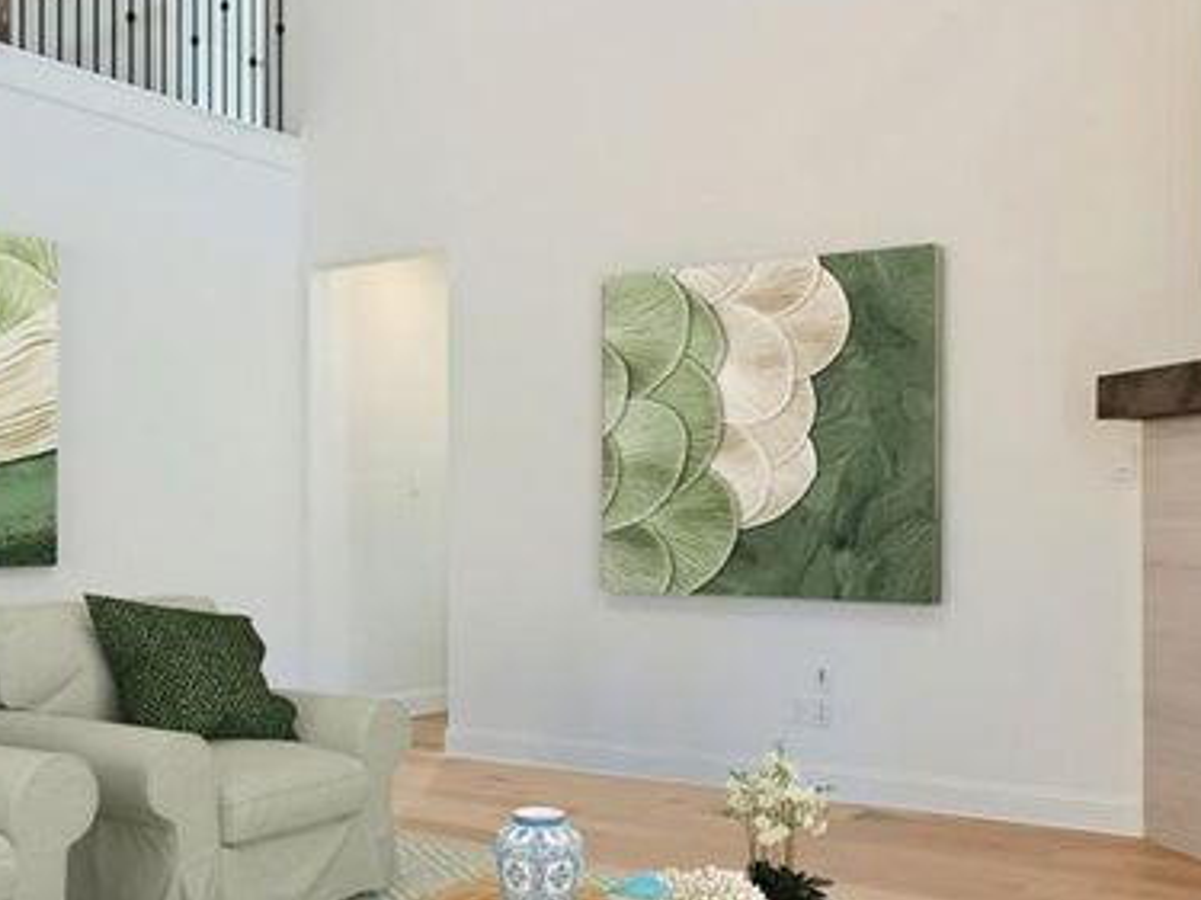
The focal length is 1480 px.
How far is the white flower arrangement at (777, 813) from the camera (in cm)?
235.7
